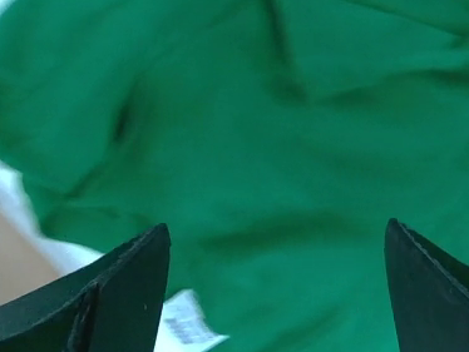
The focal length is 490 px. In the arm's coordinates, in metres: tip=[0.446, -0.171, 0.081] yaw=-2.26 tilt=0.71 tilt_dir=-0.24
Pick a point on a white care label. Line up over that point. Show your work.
White care label: pixel (182, 316)
Spot straight below the gripper: (322, 191)
Gap right in the image: about -0.074 m
Gap up in the image: about -0.077 m
Image right, in the arm's axes = (cos(yaw), sin(yaw)) = (cos(-2.26), sin(-2.26)) = (-0.636, -0.772)
Image up, in the arm's axes = (-sin(yaw), cos(yaw)) = (0.772, -0.636)
Move = gap right * image right + gap up * image up = -0.074 * (-0.636, -0.772) + (-0.077) * (0.772, -0.636) = (-0.012, 0.106) m
New position = tip + move = (0.446, -0.171) + (-0.012, 0.106) = (0.434, -0.065) m
Distance to move = sqrt((-0.012)^2 + 0.106^2) = 0.107 m
Lined up already (within 0.02 m)? 0.107 >= 0.02, so no
